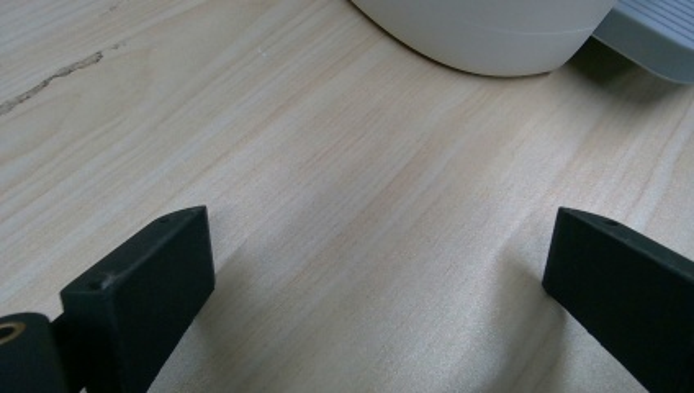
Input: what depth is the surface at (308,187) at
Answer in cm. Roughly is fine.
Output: 11 cm.
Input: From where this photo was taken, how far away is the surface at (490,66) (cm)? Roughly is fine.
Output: 12 cm.
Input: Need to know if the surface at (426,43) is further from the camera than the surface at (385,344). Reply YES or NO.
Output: YES.
